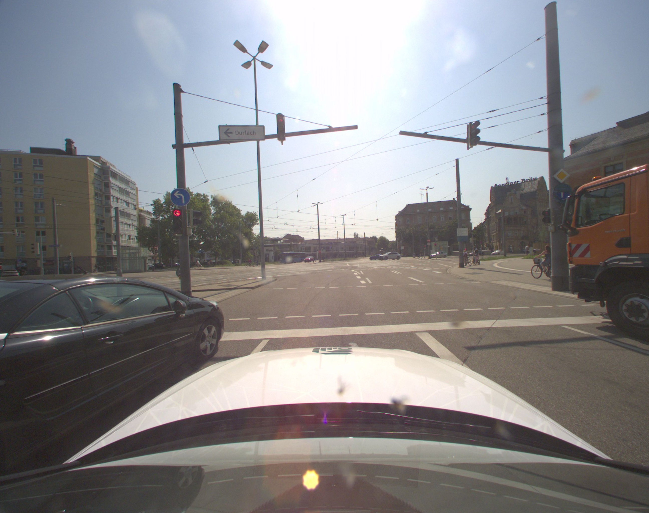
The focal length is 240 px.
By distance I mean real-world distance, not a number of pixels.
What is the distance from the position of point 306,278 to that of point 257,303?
9139 millimetres

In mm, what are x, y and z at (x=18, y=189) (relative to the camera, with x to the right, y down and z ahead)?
(-58489, -12164, 45670)

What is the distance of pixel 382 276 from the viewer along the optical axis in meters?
17.3

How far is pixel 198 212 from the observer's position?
8142 mm

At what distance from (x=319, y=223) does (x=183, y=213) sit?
3288cm

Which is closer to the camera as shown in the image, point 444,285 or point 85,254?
point 444,285

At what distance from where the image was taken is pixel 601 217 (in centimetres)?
487

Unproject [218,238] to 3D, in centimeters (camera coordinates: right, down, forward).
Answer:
(-3074, -462, 6757)

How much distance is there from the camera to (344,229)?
78.2m

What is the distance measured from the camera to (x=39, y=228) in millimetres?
46206

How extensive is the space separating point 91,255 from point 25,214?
12.5m

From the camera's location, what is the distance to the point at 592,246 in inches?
195

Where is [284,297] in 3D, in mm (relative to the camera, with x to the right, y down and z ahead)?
(-1706, 1606, 9388)

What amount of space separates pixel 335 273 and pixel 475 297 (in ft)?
43.0

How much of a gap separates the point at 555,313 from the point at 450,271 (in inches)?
572

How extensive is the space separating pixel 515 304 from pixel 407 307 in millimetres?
3378

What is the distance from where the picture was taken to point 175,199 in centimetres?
797

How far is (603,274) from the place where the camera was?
489 centimetres

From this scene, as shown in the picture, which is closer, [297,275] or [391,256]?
[297,275]

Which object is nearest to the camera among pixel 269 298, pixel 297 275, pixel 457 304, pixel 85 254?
pixel 457 304

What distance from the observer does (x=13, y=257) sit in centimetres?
4490

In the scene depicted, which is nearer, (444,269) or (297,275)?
(297,275)

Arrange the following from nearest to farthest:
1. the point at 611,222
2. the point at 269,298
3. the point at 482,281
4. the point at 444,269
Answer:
1. the point at 611,222
2. the point at 269,298
3. the point at 482,281
4. the point at 444,269
